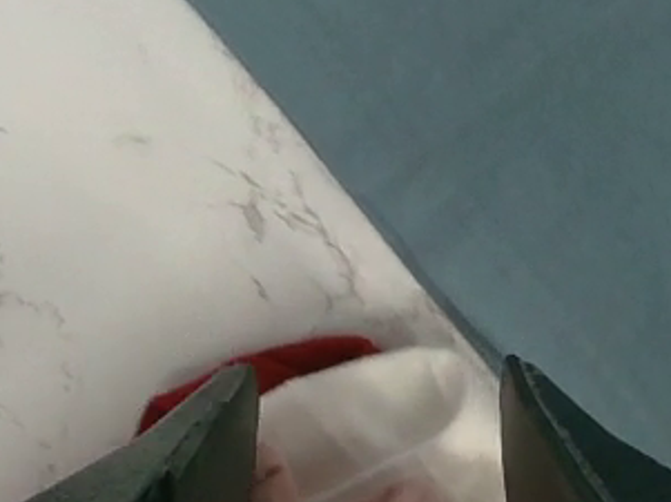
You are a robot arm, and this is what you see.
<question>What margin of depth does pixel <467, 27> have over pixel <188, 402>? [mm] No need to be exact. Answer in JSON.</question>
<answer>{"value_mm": 94}</answer>
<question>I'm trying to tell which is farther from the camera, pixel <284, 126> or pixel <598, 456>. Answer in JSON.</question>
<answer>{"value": "pixel <284, 126>"}</answer>
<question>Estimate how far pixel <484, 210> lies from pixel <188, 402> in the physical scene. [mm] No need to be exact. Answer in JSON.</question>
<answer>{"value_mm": 127}</answer>
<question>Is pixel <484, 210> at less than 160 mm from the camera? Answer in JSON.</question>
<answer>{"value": false}</answer>
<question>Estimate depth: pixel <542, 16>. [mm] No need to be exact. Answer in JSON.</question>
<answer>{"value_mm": 212}</answer>
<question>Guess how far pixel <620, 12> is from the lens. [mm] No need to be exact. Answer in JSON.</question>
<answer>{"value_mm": 207}</answer>
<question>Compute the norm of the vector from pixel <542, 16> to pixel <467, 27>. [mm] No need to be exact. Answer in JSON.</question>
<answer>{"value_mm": 19}</answer>
